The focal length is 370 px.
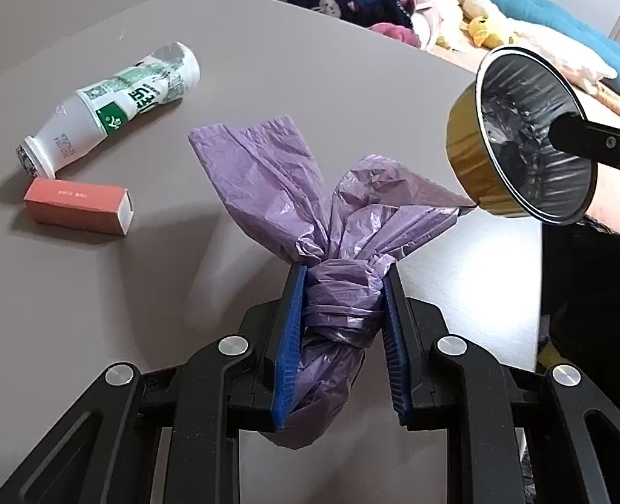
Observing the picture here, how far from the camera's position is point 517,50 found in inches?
5.22

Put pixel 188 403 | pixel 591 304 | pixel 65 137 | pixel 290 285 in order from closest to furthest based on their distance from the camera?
pixel 188 403
pixel 290 285
pixel 65 137
pixel 591 304

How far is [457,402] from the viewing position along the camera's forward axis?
0.066 metres

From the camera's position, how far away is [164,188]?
0.701 feet

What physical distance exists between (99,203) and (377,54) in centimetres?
32.4

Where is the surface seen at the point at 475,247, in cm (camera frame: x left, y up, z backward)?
(-10.7, 0.1, -22.7)

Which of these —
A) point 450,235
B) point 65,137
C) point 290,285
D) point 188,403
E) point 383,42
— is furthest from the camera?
point 383,42

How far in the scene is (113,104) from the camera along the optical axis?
193 mm

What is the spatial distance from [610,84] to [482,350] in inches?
78.47

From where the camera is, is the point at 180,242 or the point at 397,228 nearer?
the point at 397,228

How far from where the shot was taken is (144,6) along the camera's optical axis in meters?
0.364

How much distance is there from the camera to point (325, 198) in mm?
140

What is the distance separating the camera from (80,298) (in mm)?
166

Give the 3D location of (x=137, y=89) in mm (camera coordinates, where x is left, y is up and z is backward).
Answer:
(112, 98, -203)

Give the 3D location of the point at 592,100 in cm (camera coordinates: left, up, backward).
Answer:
(-118.3, 59.2, -114.4)

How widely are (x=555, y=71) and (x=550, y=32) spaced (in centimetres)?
164.7

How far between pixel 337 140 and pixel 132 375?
0.229m

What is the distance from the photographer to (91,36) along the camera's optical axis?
30.9 centimetres

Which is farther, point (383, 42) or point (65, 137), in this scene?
point (383, 42)

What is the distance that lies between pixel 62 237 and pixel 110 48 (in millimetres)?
231

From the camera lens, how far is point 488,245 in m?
0.230

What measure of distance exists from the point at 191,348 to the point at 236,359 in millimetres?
98

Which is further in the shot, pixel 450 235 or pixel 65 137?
pixel 450 235
